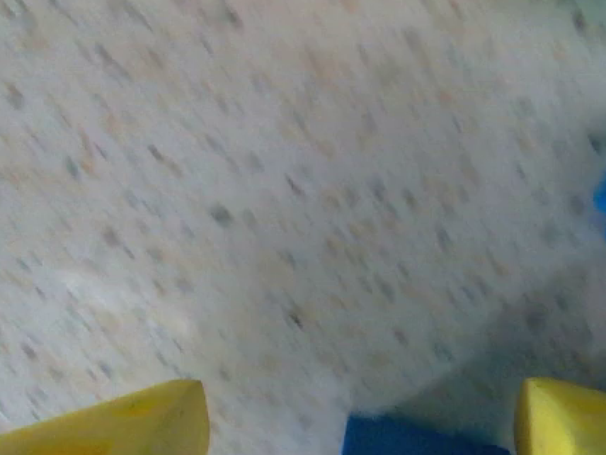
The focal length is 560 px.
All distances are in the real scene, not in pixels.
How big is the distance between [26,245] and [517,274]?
0.10m

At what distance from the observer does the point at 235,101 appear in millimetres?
103

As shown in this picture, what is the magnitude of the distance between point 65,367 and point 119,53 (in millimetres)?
65

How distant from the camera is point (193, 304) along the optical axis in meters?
0.11

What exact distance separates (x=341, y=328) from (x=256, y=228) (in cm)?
2.5

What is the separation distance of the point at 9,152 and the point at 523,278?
102mm

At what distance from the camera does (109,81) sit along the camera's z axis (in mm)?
106

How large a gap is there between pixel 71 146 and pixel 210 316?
1.68 inches

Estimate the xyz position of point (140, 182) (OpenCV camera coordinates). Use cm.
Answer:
(-3.1, -0.9, 11.0)

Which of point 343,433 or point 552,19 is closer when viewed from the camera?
point 552,19

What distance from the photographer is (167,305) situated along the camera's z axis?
11.4cm

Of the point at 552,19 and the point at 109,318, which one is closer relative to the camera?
the point at 552,19

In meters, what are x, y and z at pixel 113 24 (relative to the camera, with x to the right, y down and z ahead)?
(-0.035, -0.038, 0.104)

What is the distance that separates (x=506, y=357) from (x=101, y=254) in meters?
0.08

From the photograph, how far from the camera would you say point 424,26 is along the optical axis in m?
0.09

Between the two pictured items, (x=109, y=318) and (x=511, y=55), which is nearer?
(x=511, y=55)

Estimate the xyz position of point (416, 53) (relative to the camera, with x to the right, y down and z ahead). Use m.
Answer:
(0.020, -0.031, 0.096)

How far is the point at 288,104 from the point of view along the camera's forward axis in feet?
0.33

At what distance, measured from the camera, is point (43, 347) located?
0.12m

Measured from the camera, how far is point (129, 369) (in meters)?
0.12

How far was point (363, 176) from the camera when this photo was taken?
102 mm
